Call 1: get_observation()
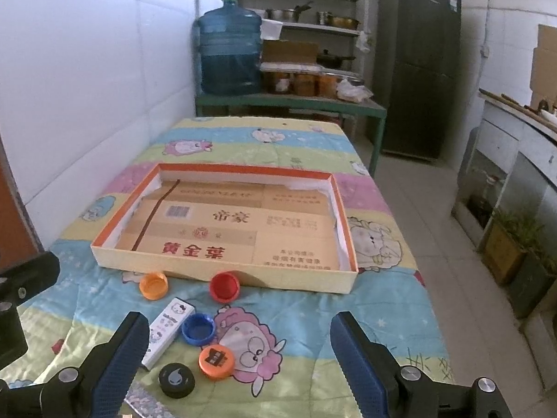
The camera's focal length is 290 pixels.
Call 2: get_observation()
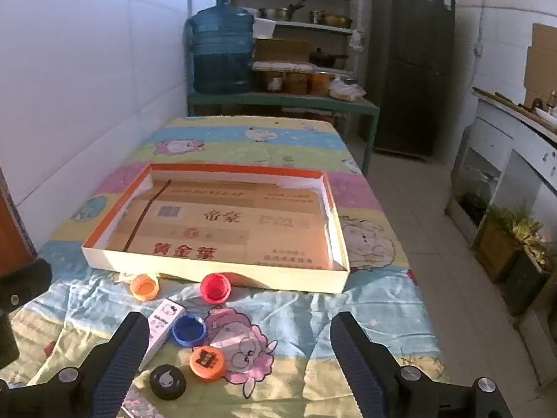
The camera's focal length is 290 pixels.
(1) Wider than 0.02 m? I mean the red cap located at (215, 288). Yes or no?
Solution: yes
